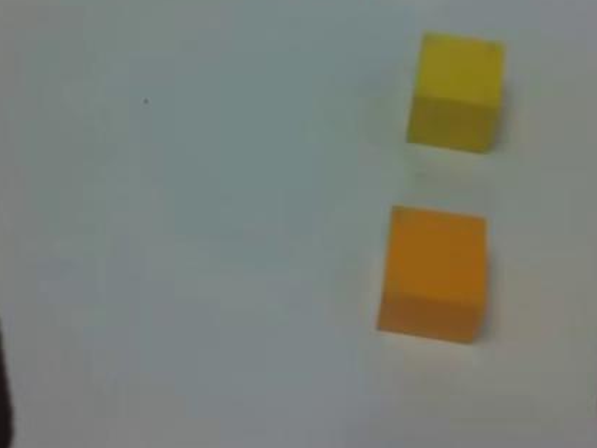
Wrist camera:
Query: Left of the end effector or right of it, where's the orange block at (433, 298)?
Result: right
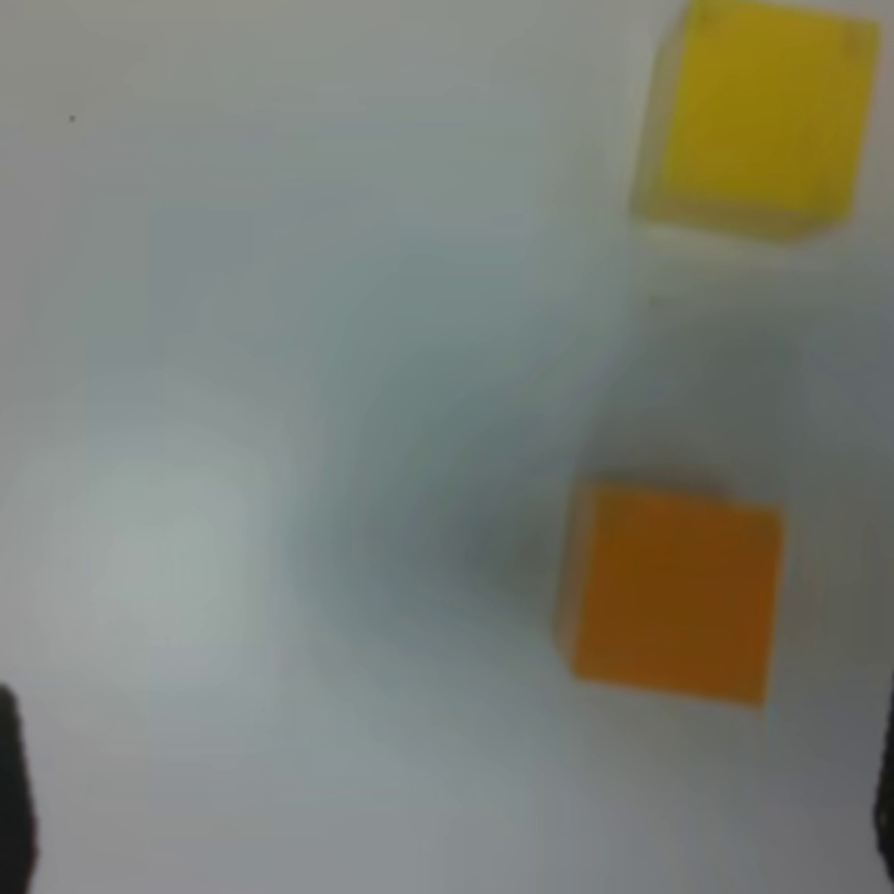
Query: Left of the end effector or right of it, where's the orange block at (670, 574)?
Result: right
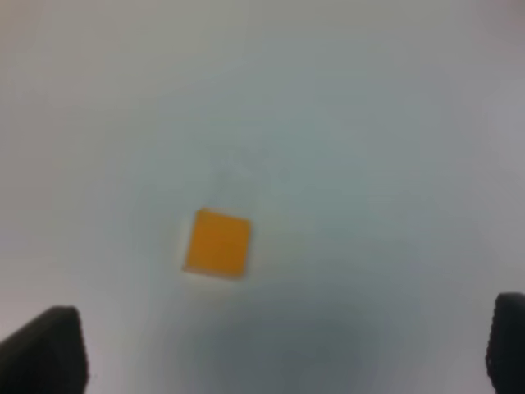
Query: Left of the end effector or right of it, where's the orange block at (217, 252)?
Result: left
